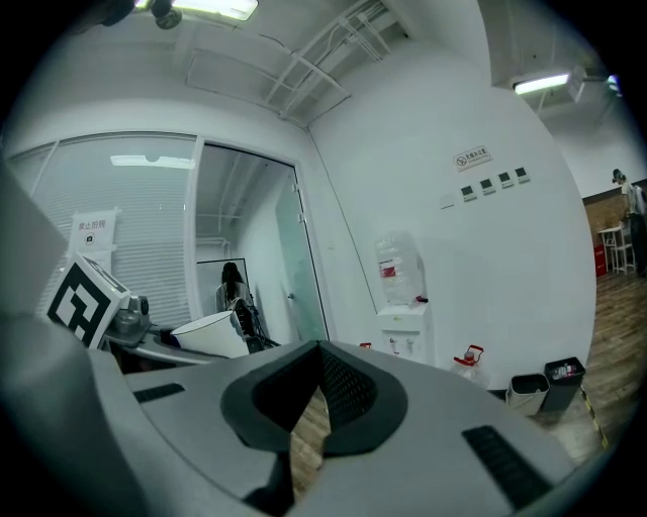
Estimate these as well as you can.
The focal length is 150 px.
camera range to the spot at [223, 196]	2.84 meters
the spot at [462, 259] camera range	0.76 meters
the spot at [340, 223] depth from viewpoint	1.40 meters
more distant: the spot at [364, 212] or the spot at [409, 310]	the spot at [364, 212]
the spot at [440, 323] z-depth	0.84 meters
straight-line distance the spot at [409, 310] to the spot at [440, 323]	0.33 meters
